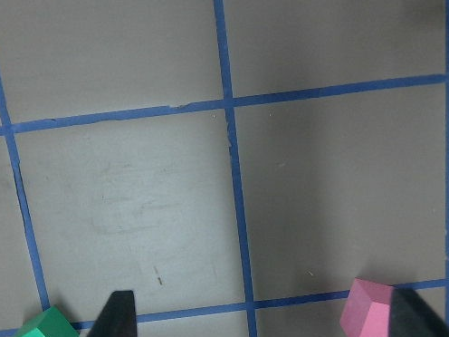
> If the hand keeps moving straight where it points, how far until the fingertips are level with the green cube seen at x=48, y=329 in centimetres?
Around 27.1 cm
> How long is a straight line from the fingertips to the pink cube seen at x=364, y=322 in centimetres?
Around 32.9 cm
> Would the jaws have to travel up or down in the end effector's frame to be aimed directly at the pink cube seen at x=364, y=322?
Down
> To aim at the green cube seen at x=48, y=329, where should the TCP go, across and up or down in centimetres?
21.9 cm left, 17.0 cm down
